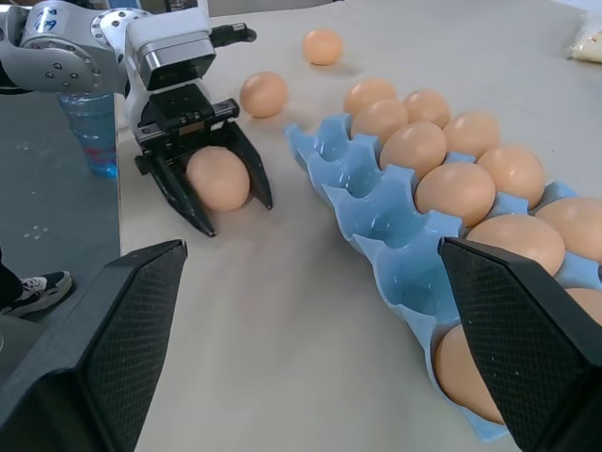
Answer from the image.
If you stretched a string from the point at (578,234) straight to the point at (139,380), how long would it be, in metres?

Around 0.209 metres.

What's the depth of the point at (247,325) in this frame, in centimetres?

Around 19.6 centimetres.

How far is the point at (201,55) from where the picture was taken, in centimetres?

Around 22.5 centimetres.

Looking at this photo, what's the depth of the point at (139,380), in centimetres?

Around 7.1 centimetres.

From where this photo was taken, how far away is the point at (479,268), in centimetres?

Around 8.2 centimetres.

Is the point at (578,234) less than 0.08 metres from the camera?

No.

